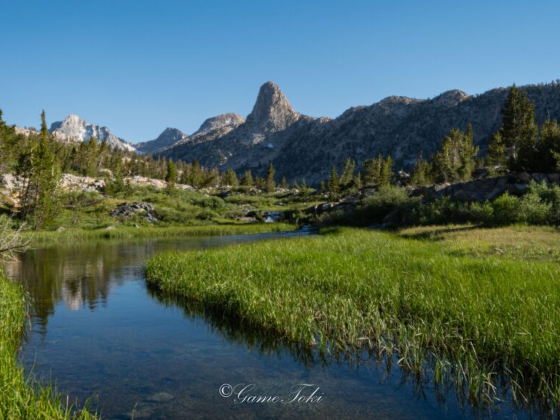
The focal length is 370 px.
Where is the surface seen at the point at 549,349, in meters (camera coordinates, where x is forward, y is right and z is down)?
(7.12, 5.05, 2.61)

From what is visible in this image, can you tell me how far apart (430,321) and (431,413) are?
3.61 metres

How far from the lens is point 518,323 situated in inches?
326

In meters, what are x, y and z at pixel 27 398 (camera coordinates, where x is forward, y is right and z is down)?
(5.31, -3.66, 2.73)

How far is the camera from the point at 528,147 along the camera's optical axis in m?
40.8

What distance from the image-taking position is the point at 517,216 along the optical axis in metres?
25.4

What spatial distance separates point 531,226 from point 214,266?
20047 millimetres

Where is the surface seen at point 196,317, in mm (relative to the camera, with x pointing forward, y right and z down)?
(12934, -2903, 3763)

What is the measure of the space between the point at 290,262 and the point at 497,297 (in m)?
9.46

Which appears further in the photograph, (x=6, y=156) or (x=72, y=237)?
(x=6, y=156)

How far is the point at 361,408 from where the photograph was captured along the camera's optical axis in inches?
265

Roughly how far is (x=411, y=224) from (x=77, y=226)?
44989 millimetres

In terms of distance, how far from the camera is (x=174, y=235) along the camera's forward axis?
4832 cm

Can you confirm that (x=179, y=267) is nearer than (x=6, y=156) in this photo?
Yes

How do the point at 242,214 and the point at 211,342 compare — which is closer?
the point at 211,342

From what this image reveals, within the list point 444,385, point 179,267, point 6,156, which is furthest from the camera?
point 6,156

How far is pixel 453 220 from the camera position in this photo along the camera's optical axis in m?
30.9

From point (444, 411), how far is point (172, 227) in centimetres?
5396

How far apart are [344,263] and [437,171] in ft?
233

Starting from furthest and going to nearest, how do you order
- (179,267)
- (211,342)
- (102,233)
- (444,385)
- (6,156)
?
(6,156) > (102,233) > (179,267) > (211,342) > (444,385)

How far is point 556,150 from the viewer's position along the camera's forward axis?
38.9 meters

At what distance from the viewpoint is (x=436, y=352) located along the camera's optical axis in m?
8.43

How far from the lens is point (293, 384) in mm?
7651
